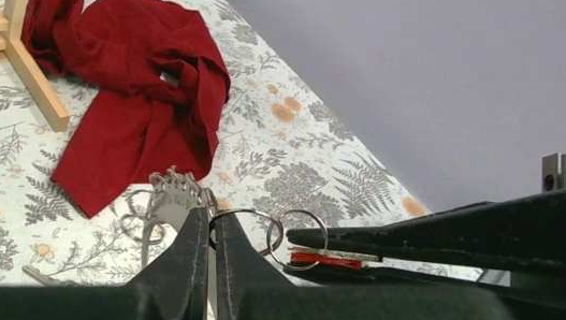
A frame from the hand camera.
point (x=154, y=286) depth estimate:
0.081 metres.
point (x=218, y=5) vs point (x=8, y=46) nearer:
Point (x=8, y=46).
far object point (x=531, y=205) vs point (x=510, y=90):
Point (x=510, y=90).
distance camera to point (x=86, y=108):
0.500 metres.
straight-line distance point (x=218, y=5) to point (x=86, y=108):
0.412 metres.
point (x=8, y=46) → point (x=531, y=205) length:
0.532 metres.
camera range to point (x=62, y=169):
0.419 metres.
